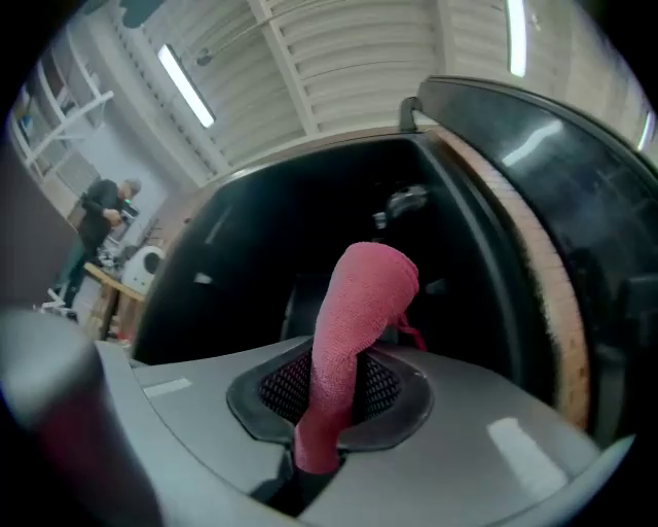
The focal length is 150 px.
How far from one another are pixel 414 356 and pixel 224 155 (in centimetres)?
303.4

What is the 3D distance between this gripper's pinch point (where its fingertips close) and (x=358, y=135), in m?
0.23

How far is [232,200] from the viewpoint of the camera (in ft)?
0.82

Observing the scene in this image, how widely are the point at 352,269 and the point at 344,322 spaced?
0.03 m

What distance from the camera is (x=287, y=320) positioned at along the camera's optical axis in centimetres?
38.8

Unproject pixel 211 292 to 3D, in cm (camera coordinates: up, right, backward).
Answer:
(-5.5, -19.4, -21.2)

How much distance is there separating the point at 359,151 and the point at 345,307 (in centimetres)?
17.9

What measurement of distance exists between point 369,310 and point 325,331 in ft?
0.09

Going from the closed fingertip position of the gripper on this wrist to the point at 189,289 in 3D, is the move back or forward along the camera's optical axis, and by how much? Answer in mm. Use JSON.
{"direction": "forward", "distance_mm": 73}

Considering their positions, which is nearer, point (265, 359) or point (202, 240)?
point (265, 359)

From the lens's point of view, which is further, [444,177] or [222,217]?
[222,217]

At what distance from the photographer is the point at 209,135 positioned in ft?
5.22

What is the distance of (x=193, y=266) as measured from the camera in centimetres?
18.9

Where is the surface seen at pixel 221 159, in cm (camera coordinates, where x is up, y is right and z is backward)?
(159.5, -175.1, -193.0)

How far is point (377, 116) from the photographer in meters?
1.33

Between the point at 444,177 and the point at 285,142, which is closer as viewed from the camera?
the point at 444,177

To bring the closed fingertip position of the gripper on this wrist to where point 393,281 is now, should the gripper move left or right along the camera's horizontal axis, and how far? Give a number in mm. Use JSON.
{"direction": "right", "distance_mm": 44}

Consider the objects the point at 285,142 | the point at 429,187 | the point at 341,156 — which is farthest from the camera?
the point at 285,142

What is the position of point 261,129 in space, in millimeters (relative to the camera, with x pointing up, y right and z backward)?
(1688, -905, -1579)

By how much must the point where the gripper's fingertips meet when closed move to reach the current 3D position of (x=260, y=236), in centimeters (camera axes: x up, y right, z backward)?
(10.1, -14.4, -20.9)

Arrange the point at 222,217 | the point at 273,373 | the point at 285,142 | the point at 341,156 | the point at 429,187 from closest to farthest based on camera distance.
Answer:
the point at 273,373, the point at 429,187, the point at 341,156, the point at 222,217, the point at 285,142

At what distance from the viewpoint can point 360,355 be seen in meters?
0.08

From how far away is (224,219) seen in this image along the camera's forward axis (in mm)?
241

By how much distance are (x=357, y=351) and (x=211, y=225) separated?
27.6 cm

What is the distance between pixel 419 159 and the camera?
0.13 metres

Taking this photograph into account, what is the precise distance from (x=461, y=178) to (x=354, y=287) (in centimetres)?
10.8

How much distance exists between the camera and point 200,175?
194.4cm
